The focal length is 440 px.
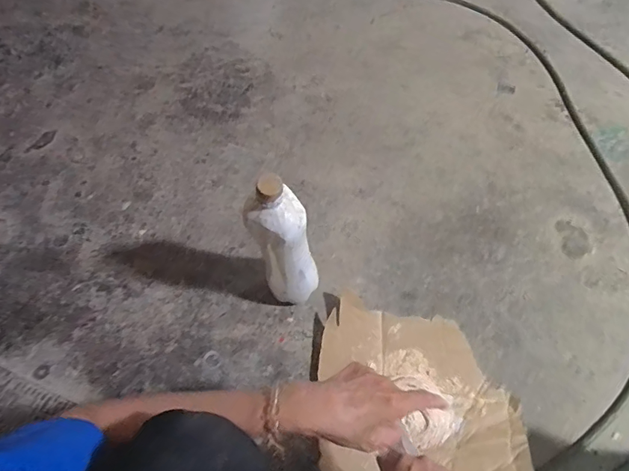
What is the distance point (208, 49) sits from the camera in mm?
1061

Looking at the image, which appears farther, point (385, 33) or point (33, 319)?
point (385, 33)

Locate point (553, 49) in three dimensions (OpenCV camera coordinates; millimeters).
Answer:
(554, -431, 1014)

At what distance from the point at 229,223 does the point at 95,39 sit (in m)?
0.676

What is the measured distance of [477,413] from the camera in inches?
24.78

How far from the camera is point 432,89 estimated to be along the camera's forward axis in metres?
0.955

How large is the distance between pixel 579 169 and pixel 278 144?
1.939 ft

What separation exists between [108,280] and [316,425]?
1.685 feet

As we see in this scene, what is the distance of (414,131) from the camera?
90.5cm

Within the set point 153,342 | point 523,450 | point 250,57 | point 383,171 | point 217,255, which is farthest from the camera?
point 250,57

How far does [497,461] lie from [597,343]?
24.5 cm

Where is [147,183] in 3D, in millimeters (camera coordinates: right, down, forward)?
(-326, -102, 854)

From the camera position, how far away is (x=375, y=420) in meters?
0.412

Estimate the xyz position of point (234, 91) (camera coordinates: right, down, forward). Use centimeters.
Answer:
(-18.1, -32.5, 98.7)

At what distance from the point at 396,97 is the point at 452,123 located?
0.444ft

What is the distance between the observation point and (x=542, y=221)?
0.789 metres

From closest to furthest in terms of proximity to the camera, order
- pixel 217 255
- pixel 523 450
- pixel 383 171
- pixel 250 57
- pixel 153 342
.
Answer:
pixel 523 450 → pixel 153 342 → pixel 217 255 → pixel 383 171 → pixel 250 57

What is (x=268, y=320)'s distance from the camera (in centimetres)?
71.9

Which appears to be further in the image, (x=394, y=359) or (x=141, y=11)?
(x=141, y=11)

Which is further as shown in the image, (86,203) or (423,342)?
(86,203)

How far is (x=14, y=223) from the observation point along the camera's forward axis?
807 millimetres

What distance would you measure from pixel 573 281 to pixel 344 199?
1.347 ft

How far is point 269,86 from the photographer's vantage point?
0.993 metres
